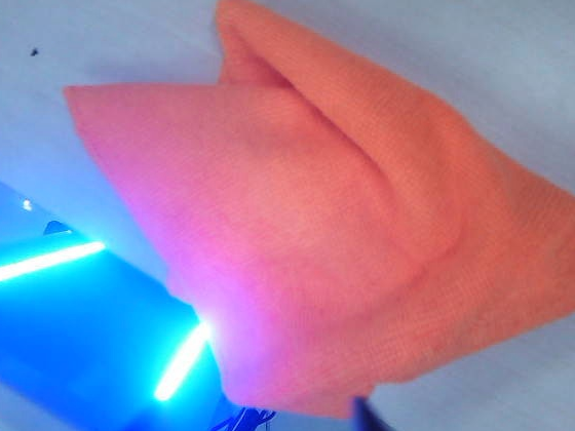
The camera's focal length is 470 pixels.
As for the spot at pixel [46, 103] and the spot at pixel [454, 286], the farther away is the spot at pixel [46, 103].
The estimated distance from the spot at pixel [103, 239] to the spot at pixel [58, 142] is 0.050 meters.
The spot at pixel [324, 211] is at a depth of 0.197 meters.
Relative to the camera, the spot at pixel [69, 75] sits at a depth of 0.219 meters.
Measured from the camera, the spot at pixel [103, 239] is 0.232 meters away.
